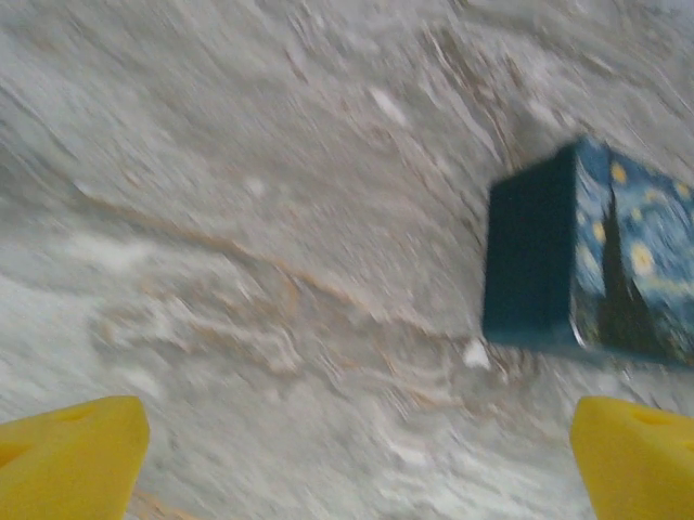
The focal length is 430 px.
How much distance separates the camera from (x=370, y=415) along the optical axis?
24.5cm

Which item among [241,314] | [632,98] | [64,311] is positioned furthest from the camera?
[632,98]

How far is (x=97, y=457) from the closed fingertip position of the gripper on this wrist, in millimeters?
51

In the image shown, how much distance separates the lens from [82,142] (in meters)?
0.208

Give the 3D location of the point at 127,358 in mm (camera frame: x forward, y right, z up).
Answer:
(199, -106, -46)

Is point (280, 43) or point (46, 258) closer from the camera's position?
point (46, 258)

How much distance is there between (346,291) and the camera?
25.3 cm

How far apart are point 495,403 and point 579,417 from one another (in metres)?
0.209

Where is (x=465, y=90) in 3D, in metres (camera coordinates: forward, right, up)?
(0.327, 0.088, 0.132)

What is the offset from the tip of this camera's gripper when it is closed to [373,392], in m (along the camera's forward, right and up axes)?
(0.156, 0.011, -0.042)

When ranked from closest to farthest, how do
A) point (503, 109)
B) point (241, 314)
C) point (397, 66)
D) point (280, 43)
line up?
point (241, 314)
point (280, 43)
point (397, 66)
point (503, 109)

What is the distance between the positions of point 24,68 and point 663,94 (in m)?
0.561

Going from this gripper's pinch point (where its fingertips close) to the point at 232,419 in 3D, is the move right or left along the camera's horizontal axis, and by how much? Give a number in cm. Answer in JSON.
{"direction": "left", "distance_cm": 6.2}

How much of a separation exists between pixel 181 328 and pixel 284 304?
5.4 cm

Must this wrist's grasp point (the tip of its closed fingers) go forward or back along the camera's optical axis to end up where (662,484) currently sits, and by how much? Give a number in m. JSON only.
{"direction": "back", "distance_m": 0.026}

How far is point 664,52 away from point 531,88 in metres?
0.240

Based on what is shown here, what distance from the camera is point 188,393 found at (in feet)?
0.681

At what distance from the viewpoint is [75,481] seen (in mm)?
72

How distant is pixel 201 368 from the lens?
21.2 centimetres

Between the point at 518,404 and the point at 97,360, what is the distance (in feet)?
0.848

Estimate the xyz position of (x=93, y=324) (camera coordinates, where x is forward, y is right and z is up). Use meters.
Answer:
(0.196, -0.120, -0.030)

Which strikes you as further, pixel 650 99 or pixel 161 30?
pixel 650 99

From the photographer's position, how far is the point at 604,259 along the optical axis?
24.3cm

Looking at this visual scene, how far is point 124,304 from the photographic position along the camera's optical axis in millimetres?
203

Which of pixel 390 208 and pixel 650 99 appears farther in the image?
pixel 650 99

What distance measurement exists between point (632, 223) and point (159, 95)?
287mm

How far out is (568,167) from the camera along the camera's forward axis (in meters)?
0.252
